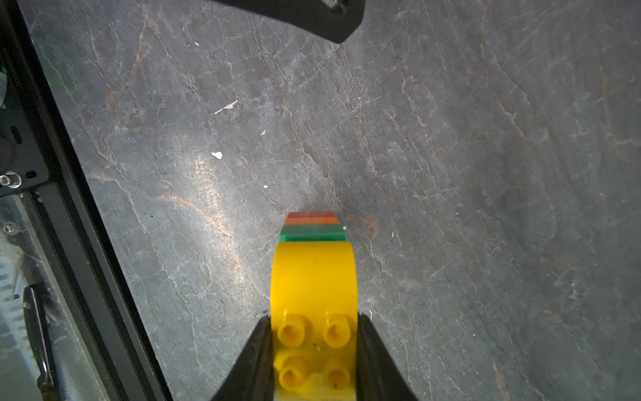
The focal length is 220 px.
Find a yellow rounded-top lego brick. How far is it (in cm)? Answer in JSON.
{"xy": [314, 290], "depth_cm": 8.1}
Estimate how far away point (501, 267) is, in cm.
24.8
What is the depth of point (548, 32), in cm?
21.7
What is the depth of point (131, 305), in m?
0.247
